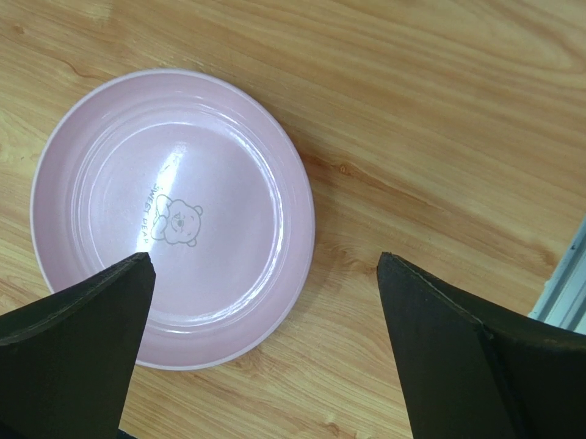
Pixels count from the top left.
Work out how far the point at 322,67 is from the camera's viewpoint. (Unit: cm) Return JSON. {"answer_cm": 25.9}
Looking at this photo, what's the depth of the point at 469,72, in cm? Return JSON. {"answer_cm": 25.1}
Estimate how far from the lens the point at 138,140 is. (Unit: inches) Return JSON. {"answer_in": 10.5}
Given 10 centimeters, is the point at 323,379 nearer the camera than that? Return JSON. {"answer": false}
